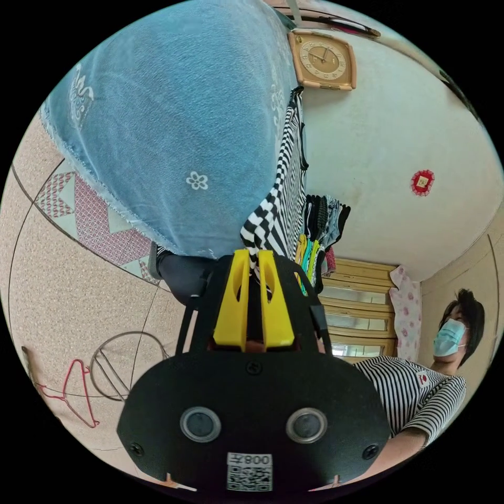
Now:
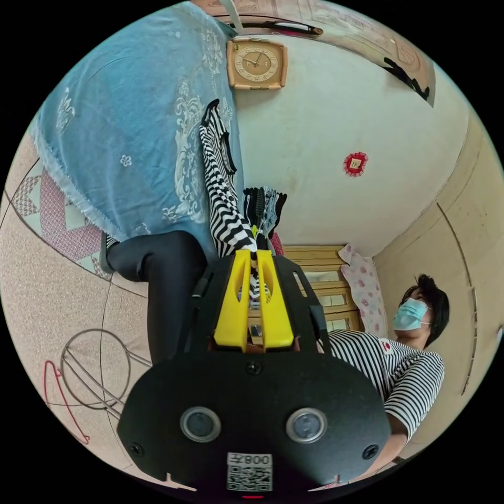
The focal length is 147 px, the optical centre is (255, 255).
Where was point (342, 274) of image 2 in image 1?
[390, 298]
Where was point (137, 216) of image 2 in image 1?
[204, 243]
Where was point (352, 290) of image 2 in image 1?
[395, 316]
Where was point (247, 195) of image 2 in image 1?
[308, 203]
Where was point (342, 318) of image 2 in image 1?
[377, 345]
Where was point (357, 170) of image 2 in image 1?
[423, 189]
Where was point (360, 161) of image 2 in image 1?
[427, 180]
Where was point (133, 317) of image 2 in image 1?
[176, 320]
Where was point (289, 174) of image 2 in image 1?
[355, 185]
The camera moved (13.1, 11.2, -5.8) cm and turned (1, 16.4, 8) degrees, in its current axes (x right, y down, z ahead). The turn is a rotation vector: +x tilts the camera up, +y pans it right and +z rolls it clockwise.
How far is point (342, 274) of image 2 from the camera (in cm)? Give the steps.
In image 1: (390, 298)
Lens distortion: too large to triangulate
Estimated depth ≈ 230.3 cm
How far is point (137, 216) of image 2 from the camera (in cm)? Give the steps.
In image 1: (204, 243)
Lens distortion: too large to triangulate
Estimated depth ≈ 32.8 cm
